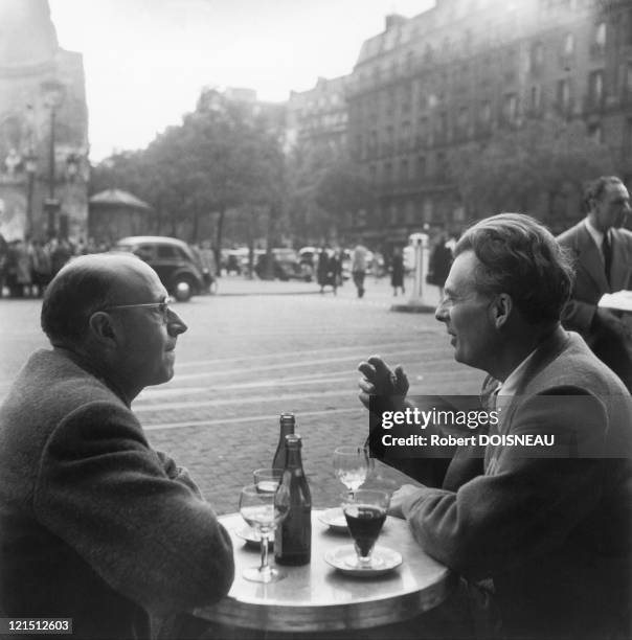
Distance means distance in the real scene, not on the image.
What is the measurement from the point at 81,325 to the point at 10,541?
47 centimetres

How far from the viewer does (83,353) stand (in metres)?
1.83

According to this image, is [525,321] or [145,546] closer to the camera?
[145,546]

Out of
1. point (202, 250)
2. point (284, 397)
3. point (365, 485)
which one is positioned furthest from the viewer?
point (202, 250)

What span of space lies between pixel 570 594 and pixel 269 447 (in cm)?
404

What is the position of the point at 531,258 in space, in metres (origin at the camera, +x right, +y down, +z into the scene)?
(0.51, -0.15, 1.97)

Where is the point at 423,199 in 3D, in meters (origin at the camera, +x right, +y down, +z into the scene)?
(8.20, -9.25, 63.06)

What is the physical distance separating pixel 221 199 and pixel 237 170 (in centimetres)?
142

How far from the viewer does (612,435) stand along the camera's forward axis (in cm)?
186

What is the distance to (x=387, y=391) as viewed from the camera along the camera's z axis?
7.71 ft

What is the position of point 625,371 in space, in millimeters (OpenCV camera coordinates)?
(1912, 320, 5098)

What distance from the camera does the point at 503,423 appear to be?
1960mm

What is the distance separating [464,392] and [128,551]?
6684mm

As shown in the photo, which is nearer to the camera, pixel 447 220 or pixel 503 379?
pixel 503 379

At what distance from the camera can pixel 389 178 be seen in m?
66.7

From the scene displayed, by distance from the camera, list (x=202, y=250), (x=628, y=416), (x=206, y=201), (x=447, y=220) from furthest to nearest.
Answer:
1. (x=447, y=220)
2. (x=206, y=201)
3. (x=202, y=250)
4. (x=628, y=416)

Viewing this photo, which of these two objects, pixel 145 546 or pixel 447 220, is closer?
pixel 145 546

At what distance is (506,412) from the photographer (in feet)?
6.46

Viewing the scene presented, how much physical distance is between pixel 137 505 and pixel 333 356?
9391 millimetres

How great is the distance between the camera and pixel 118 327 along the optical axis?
6.10ft

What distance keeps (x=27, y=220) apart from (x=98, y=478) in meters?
22.6

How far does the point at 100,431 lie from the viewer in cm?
157

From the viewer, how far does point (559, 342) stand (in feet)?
6.56
